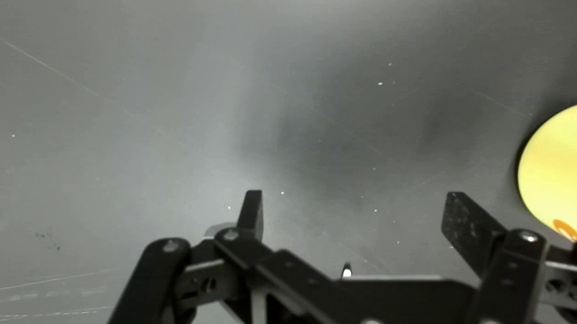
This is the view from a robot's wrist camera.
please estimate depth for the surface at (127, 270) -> About 24.7 cm.
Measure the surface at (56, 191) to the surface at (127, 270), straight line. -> Somewhere around 7.3 cm.
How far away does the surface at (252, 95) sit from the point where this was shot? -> 21.7 cm or so.
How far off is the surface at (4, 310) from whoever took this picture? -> Estimated at 25.7 cm.
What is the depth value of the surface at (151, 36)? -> About 21.0 cm.
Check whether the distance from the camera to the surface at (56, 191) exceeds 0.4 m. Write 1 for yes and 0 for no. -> 0
